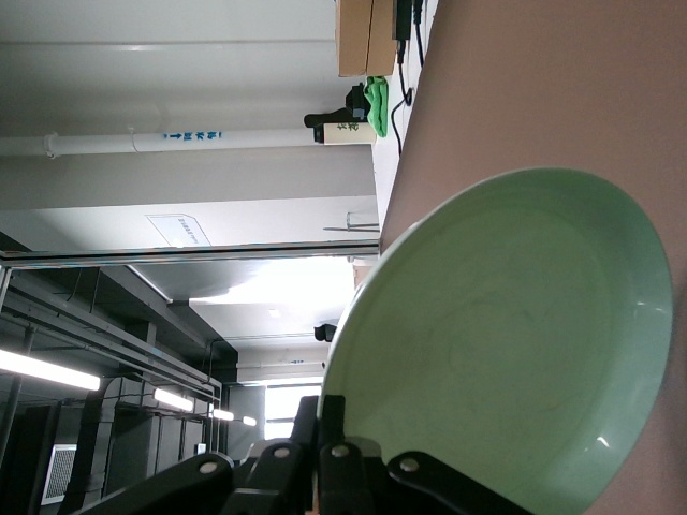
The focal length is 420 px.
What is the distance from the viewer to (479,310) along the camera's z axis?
0.180 meters

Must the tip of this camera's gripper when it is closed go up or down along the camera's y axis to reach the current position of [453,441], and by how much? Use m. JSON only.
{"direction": "down", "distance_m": 0.022}

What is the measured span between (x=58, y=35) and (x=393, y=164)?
2.449 metres

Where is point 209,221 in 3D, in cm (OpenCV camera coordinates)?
(-95.1, -28.2, 288.5)

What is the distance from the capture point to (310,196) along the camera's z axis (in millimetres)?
2722

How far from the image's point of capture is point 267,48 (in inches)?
97.94

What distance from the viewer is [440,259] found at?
0.163 metres

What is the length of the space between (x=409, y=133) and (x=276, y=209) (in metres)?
2.095

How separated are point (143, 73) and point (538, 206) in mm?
2992

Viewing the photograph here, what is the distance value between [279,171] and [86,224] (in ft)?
4.538

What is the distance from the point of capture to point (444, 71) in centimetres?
55.7

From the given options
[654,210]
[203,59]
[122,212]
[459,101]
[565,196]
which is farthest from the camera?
[122,212]

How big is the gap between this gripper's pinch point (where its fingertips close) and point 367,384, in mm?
23

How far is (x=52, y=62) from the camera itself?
8.153ft

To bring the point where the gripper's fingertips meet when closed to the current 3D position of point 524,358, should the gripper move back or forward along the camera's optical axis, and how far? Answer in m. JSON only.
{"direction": "forward", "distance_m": 0.028}

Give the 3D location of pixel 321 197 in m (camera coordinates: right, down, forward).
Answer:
(-0.165, -0.419, 2.719)

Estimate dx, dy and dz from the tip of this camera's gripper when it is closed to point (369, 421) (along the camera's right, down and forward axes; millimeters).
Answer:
(20, 3, 7)

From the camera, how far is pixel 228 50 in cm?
248.5

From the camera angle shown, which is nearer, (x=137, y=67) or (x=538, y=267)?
(x=538, y=267)

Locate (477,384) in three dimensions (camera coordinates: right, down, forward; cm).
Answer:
(6.0, 5.7, 19.2)

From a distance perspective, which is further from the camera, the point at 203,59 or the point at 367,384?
the point at 203,59

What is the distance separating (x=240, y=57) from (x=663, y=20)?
2700 mm

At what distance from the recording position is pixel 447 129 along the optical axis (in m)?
0.563

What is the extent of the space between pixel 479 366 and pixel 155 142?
118.30 inches

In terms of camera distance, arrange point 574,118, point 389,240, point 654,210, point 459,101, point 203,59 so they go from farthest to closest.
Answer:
point 203,59 > point 389,240 > point 459,101 > point 574,118 > point 654,210

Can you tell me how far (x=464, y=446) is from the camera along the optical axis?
19.6cm
